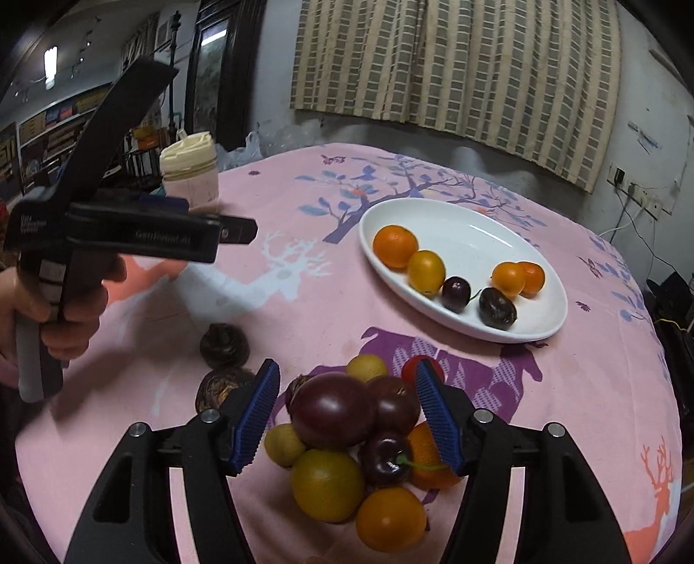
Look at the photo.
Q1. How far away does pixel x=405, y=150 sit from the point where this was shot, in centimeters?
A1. 105.1

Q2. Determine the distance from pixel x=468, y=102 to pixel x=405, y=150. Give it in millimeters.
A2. 375

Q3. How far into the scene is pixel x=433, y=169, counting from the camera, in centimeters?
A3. 60.4

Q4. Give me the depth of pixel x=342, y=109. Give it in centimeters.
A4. 102.4

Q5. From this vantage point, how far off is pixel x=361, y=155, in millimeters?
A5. 616

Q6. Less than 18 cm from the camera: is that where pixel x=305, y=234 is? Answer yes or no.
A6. No

